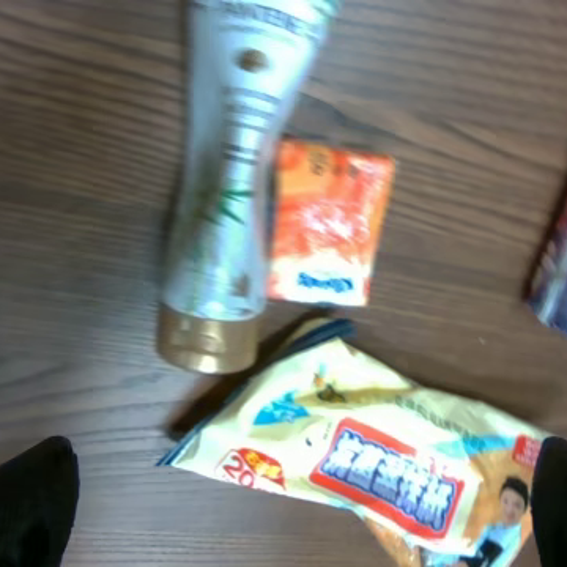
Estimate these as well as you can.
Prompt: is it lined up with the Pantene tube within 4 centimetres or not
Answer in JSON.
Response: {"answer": false}

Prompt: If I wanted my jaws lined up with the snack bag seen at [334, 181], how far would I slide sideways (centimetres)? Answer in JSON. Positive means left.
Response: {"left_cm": -1.7}

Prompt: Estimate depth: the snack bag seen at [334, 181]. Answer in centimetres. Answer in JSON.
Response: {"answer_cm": 22.5}

